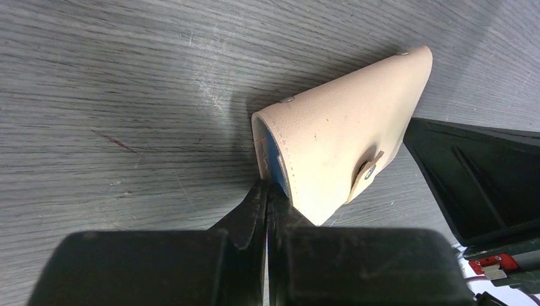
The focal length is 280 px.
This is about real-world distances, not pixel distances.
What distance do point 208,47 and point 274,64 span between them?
30 millimetres

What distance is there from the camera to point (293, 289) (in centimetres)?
3.1

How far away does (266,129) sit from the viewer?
0.12 meters

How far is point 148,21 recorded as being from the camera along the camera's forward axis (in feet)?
0.28

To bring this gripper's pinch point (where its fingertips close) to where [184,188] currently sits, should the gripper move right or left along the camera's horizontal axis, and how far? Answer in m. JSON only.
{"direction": "left", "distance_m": 0.036}

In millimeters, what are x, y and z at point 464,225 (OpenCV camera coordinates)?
(112, 41, 156)

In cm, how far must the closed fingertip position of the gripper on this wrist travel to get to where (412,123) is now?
10.3

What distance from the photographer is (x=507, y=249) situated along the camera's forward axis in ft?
0.43

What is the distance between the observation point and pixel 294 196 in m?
0.12

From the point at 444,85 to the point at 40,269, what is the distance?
256 millimetres

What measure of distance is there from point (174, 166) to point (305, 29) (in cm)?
8.1

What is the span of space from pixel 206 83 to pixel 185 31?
2.0cm

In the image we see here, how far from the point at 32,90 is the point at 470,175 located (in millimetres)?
198

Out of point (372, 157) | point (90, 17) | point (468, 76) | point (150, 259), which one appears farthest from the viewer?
point (468, 76)

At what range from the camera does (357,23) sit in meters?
0.13

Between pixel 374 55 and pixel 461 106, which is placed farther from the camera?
pixel 461 106

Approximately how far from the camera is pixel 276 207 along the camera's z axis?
0.342 feet

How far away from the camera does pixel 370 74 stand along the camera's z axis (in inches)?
5.28

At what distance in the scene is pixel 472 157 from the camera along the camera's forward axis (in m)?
0.15

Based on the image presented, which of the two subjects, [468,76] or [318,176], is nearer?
[318,176]

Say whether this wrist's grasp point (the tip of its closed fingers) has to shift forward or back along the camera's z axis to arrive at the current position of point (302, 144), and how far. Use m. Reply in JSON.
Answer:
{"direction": "back", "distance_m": 0.033}

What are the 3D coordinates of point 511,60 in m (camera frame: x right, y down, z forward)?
(0.207, -0.081, 0.234)

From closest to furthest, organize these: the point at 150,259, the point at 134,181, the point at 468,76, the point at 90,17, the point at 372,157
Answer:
the point at 150,259 < the point at 90,17 < the point at 134,181 < the point at 372,157 < the point at 468,76

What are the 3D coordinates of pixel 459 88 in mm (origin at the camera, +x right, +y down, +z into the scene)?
(148, -51, 212)

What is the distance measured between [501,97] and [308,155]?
0.26 metres

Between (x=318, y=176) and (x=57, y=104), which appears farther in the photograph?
(x=318, y=176)

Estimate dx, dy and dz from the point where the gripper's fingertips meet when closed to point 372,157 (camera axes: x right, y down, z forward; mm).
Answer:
(61, -16, 6)
